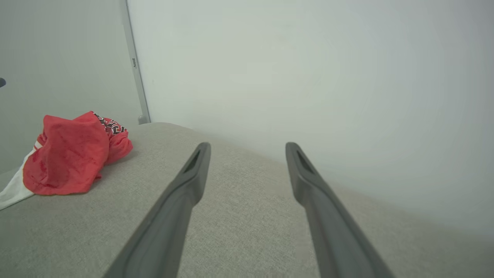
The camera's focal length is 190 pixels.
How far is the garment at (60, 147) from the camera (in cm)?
32.2
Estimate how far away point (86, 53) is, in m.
0.70
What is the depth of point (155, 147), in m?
0.44
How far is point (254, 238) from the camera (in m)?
0.24
